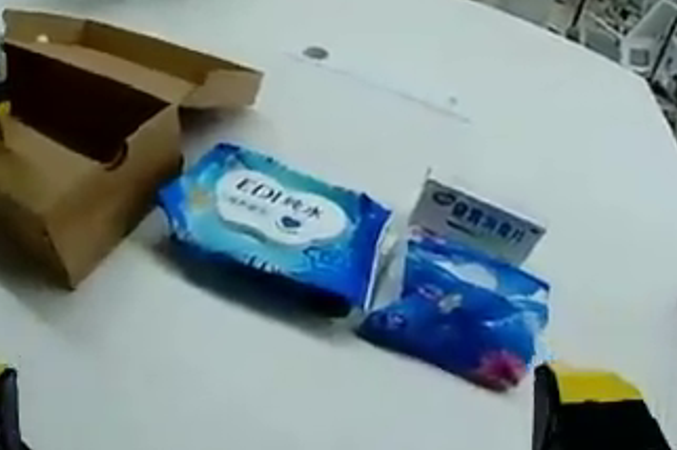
The range from the camera to the box at (85, 154) is 0.44 m.
From where the picture was taken, the blue wipes pack at (303, 230) is about 0.33 m away.
In real life, the blue wipes pack at (303, 230) is about 0.17 m long.
